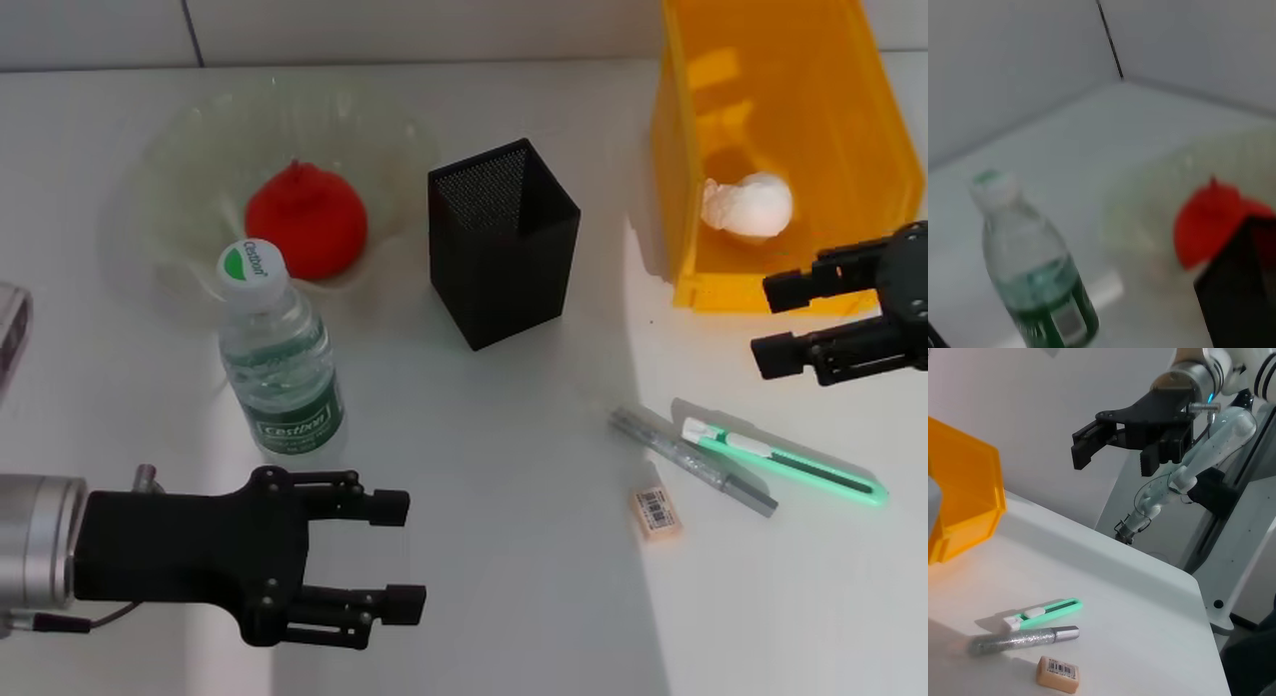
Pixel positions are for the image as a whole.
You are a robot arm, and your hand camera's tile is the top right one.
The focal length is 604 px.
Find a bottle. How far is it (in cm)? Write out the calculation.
Location: (1035, 283)
Endpoints: (997, 291), (1071, 255)
Size in the image = sqrt((1071 - 997)**2 + (291 - 255)**2) = 82 px
Real size ~ 5.8 cm
Distance = focal length * real size / size in the image = 604 * 5.8 / 82 = 42.7 cm
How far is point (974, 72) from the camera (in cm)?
92.2
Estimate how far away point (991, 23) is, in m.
0.903
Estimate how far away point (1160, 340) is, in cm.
46.0
